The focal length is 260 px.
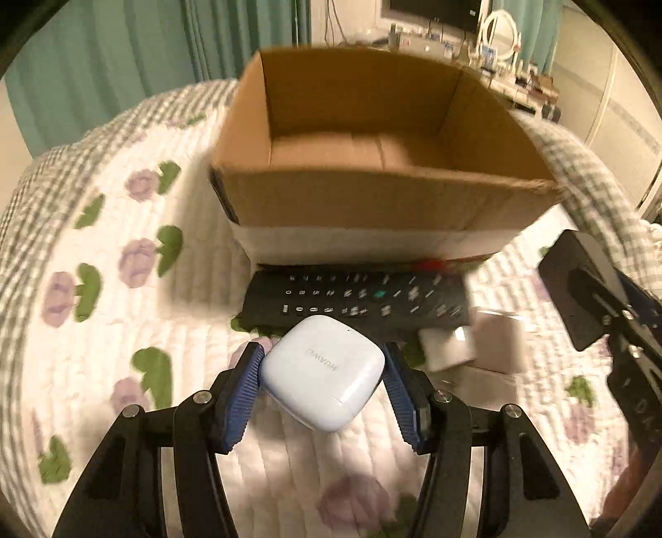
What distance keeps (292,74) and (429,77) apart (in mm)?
146

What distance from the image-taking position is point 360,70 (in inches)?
7.37

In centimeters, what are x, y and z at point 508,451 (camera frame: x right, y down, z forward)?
(5.4, 4.8, 4.6)

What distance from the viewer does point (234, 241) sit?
0.20 metres

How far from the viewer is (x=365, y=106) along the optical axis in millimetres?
230

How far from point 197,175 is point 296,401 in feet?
0.78

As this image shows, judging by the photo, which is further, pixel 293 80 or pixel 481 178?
pixel 293 80

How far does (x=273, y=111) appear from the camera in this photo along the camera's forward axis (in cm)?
22.7

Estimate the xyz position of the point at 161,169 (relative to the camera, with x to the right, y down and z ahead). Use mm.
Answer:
(-176, -126, 221)

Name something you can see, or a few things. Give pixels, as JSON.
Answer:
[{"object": "charger", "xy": [560, 276]}, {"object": "quilt", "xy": [103, 372]}]

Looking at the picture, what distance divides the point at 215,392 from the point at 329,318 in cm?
6.1

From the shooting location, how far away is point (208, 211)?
0.21m

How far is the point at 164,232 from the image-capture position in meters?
0.19

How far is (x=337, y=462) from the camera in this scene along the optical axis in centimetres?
12.2

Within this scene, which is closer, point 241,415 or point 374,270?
point 241,415

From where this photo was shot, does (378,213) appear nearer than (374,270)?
Yes

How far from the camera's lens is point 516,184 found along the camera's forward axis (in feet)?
0.33

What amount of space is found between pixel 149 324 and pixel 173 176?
16.2cm
